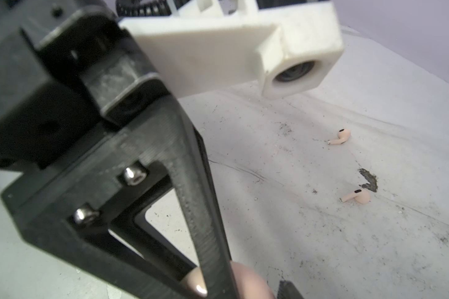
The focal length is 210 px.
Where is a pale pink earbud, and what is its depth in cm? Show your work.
Location: (361, 195)
Edge pixels: (345, 195), (370, 196)
Size in pixels = sqrt((370 - 345)**2 + (196 - 195)**2) = 25 px
Actual size ~ 2.8 cm
Depth = focal length * actual size / size in pixels = 210 * 2.8 / 25 = 23.5 cm
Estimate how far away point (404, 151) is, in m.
0.282
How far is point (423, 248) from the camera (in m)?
0.218
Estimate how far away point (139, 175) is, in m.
0.070
